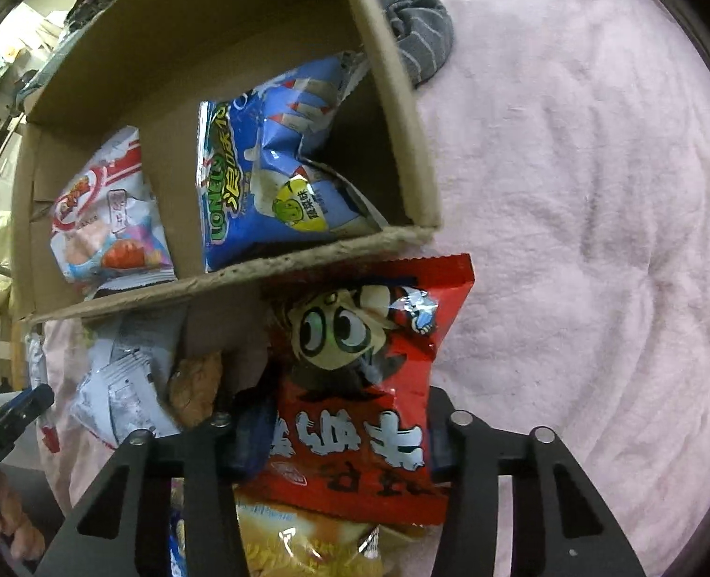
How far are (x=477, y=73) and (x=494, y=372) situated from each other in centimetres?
17.7

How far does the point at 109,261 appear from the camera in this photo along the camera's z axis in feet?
0.449

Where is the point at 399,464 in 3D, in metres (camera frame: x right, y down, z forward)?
(0.014, 0.052, 0.073)

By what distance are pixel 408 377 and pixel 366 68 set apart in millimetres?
109

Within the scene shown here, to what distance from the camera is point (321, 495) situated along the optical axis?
0.291 feet

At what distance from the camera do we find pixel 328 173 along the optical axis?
94 mm

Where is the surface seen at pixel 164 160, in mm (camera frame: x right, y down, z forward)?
(-137, -94, 163)

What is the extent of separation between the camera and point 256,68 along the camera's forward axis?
0.142 metres

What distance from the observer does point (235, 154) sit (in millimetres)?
110

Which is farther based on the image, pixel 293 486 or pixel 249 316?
pixel 249 316

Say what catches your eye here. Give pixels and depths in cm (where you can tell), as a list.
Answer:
- shrimp-cracker bag (108, 218): 13.4 cm
- blue Lonely God bag (278, 176): 9.0 cm
- red snack bag (367, 392): 7.8 cm
- cardboard box (390, 133)

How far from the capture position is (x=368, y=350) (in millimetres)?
83

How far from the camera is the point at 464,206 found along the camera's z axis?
4.97 inches

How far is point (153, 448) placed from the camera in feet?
0.200

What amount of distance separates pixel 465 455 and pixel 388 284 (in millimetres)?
56

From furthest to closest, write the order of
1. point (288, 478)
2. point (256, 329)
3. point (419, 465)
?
point (256, 329), point (288, 478), point (419, 465)

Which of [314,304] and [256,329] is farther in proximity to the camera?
[256,329]
